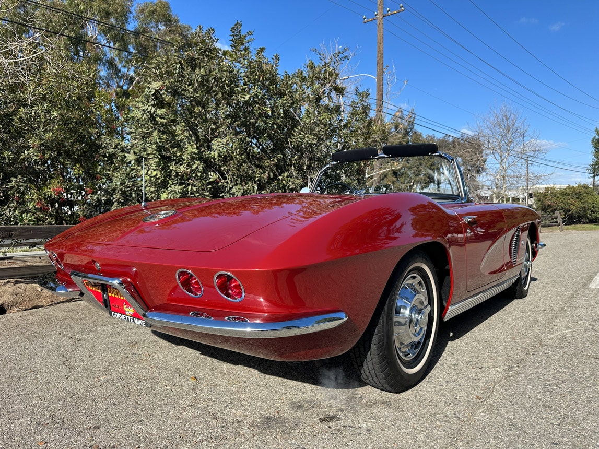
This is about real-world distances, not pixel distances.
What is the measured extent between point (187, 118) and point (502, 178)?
87.9 feet

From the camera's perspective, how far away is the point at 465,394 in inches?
89.4

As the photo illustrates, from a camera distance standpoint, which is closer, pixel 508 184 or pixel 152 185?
pixel 152 185

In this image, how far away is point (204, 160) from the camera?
598 cm

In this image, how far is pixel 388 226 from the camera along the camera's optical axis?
2.13 metres

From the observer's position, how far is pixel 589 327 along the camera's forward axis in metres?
3.42

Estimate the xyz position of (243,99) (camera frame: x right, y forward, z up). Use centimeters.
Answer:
(-76, 578, 167)

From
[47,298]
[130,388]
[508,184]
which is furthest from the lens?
[508,184]

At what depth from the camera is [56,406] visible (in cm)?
219

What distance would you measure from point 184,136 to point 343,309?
457 cm

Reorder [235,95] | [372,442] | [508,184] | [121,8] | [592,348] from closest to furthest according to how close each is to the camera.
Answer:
[372,442], [592,348], [235,95], [121,8], [508,184]

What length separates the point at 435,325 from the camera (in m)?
2.59

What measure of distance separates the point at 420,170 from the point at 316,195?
65.6 inches

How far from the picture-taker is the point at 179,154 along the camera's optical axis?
5824mm

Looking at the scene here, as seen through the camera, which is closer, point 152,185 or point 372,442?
point 372,442

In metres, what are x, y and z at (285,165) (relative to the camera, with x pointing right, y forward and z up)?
(-0.22, 6.63, 0.91)

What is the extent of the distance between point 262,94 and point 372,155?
294cm

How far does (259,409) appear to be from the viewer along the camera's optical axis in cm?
212

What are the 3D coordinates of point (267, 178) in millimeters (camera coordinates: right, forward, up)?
(-487, 6492, 688)

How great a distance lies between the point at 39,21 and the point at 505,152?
2728 cm

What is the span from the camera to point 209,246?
6.38 feet

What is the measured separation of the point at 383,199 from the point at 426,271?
542 mm

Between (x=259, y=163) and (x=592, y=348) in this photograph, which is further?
(x=259, y=163)
